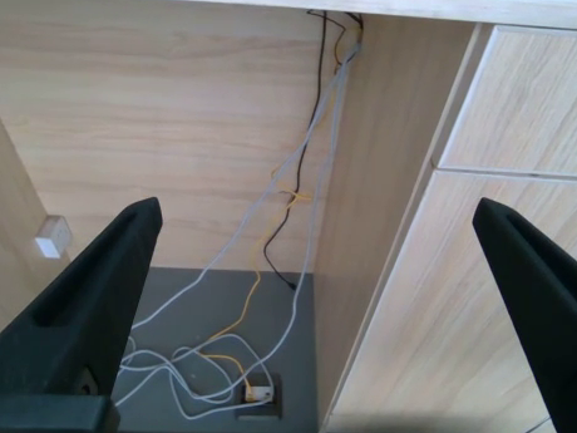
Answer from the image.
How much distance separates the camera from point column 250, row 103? The camera is 0.909 meters from point column 250, row 103.
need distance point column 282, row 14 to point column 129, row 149 That's roughly 0.478 meters.
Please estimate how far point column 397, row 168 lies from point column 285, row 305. Roughly 0.808 meters.
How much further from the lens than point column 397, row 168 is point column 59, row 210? By about 0.658 meters.
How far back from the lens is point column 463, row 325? The depth is 0.535 meters.
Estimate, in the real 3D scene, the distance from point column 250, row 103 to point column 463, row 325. Somewhere around 0.616 meters.
